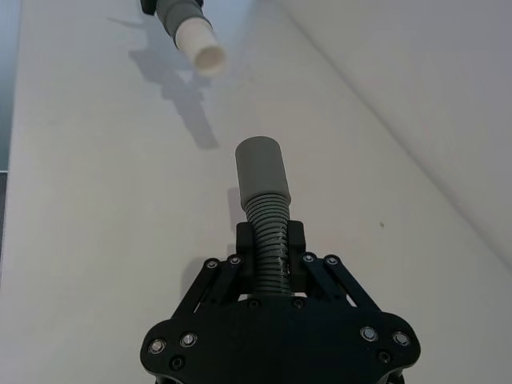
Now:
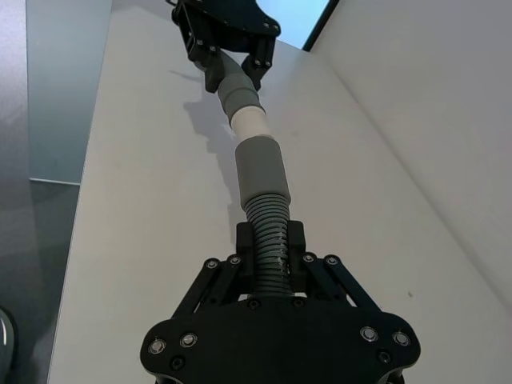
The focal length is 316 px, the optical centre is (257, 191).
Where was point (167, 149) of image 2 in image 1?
[116, 100]
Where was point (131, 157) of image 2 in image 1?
[76, 111]
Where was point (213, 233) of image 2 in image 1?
[177, 179]
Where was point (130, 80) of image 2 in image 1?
[62, 30]
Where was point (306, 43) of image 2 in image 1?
out of view
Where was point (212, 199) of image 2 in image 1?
[173, 146]
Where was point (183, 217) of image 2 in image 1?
[143, 167]
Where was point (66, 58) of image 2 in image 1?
out of view
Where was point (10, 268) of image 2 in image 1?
out of view
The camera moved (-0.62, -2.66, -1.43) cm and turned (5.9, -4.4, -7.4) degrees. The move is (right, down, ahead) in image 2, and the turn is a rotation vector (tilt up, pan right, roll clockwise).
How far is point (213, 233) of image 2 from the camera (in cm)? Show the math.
In image 1: (177, 179)
Lens distortion: small
With the camera's turn undone = (177, 179) rotated by (-5.9, 4.4, 7.4) degrees = (202, 203)
Parallax in y = 203 - 233 = -30 px
Pixels from centre = 203 - 191 = 12 px
Depth = (focal length · move down - pixels from centre · move ahead) / parallax = (316 · (-2.66) - 12 · (-1.43)) / (-30) = (-840.56 - (-17.16)) / (-30) = -823.4 / (-30) = 27.4 cm
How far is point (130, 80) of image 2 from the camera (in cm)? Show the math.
In image 1: (62, 30)
Lens distortion: small
With the camera's turn undone = (62, 30) rotated by (-5.9, 4.4, 7.4) degrees = (120, 54)
Parallax in y = 54 - 80 = -26 px
Pixels from centre = 54 - 191 = -137 px
Depth = (focal length · move down - pixels from centre · move ahead) / parallax = (316 · (-2.66) - (-137) · (-1.43)) / (-26) = (-840.56 - 195.91) / (-26) = -1036.47 / (-26) = 39.9 cm
